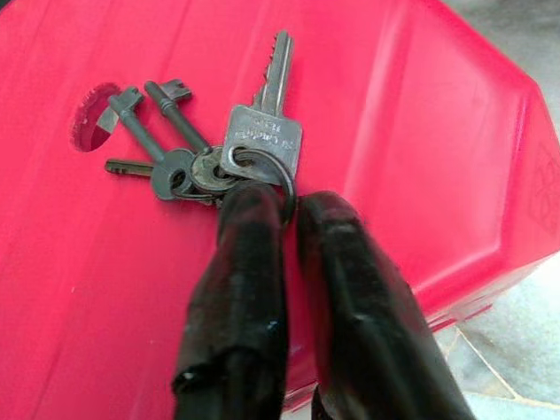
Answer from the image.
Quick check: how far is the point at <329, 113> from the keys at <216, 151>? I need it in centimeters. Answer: 3.8
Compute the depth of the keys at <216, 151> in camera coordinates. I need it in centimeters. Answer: 11.2
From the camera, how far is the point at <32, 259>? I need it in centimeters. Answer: 13.0
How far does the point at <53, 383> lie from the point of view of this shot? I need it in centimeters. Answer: 11.1
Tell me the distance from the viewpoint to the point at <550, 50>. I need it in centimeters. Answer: 49.8
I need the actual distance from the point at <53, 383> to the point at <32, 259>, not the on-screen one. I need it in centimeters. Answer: 4.6
